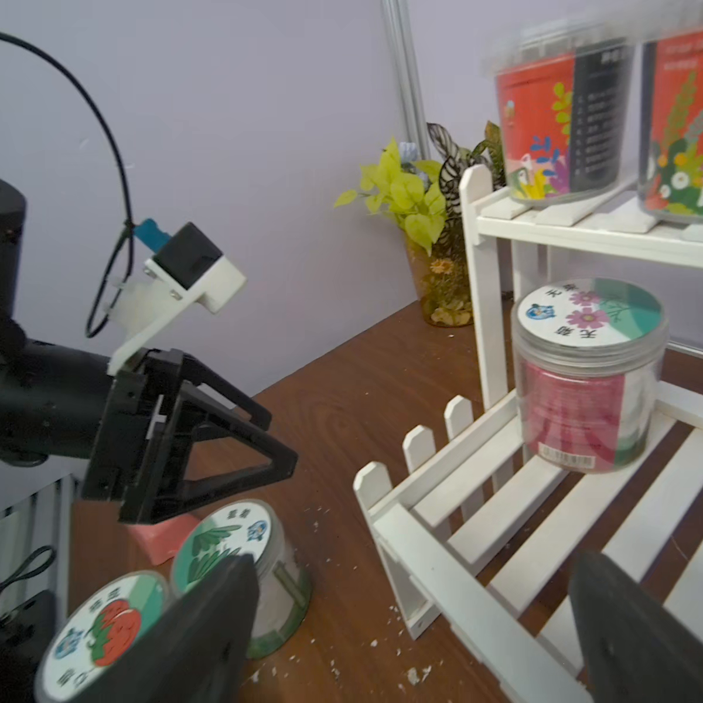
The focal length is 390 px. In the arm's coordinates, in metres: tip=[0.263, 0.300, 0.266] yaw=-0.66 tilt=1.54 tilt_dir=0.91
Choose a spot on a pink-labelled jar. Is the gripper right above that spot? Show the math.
Pink-labelled jar: at (588, 326)
Spot straight below the gripper: below the image
Error right in the image ~ 0.097 m
Error up in the image ~ 0.144 m
Image right, in the arm's axes = (cos(yaw), sin(yaw)) = (cos(-0.66), sin(-0.66)) = (0.790, -0.613)
Image up, in the arm's axes = (-sin(yaw), cos(yaw)) = (0.613, 0.790)
Move = error right * image right + error up * image up = 0.097 * (0.790, -0.613) + 0.144 * (0.613, 0.790) = (0.165, 0.054) m
Goal = tip + move = (0.263, 0.300) + (0.165, 0.054) = (0.428, 0.354) m
Distance to move = sqrt(0.165**2 + 0.054**2) = 0.174 m
Lined up (within 0.02 m)? 0.174 >= 0.02, so no
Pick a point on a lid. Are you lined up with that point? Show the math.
Lid: at (236, 528)
Spot straight below the gripper: below the image
Error right in the image ~ -0.183 m
Error up in the image ~ 0.168 m
Image right, in the arm's axes = (cos(yaw), sin(yaw)) = (cos(-0.66), sin(-0.66)) = (0.790, -0.613)
Image up, in the arm's axes = (-sin(yaw), cos(yaw)) = (0.613, 0.790)
Move = error right * image right + error up * image up = -0.183 * (0.790, -0.613) + 0.168 * (0.613, 0.790) = (-0.042, 0.245) m
Goal = tip + move = (0.263, 0.300) + (-0.042, 0.245) = (0.221, 0.545) m
Distance to move = sqrt((-0.042)**2 + 0.245**2) = 0.249 m
Lined up (within 0.02 m)? 0.249 >= 0.02, so no
